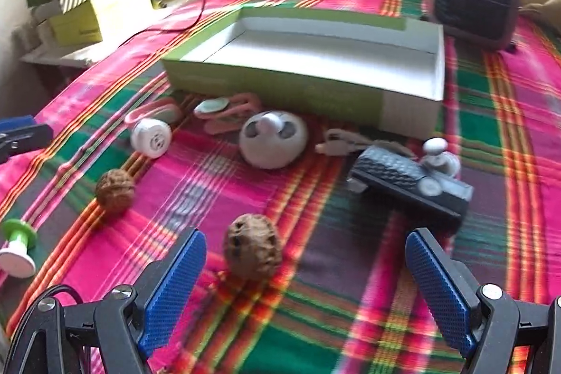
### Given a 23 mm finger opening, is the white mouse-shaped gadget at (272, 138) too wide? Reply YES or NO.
YES.

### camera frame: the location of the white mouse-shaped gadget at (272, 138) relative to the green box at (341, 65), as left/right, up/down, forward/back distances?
56 mm to the left, then 75 mm down, then 89 mm back.

